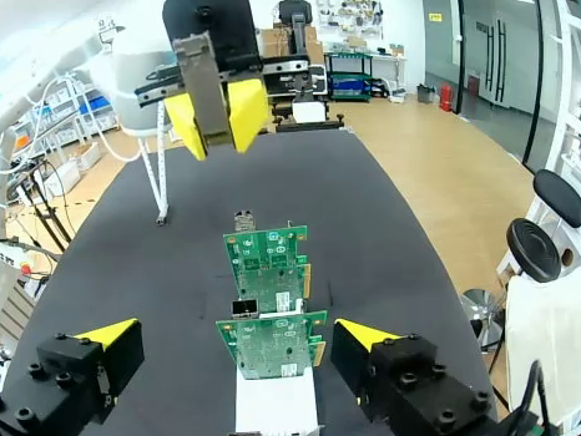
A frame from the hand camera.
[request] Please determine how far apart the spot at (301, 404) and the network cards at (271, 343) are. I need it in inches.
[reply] My estimate is 4.2 in.
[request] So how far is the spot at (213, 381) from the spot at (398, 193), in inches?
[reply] 17.5 in or so.
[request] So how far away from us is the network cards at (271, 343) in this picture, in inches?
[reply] Looks like 6.3 in.
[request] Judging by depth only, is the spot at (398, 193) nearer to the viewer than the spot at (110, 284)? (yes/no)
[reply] No.
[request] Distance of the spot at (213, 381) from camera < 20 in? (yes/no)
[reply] Yes.
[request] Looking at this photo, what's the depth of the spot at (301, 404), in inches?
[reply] 8.1 in or so.
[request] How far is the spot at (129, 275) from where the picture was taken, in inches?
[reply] I'd say 13.6 in.
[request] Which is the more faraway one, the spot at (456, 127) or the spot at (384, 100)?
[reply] Probably the spot at (384, 100).
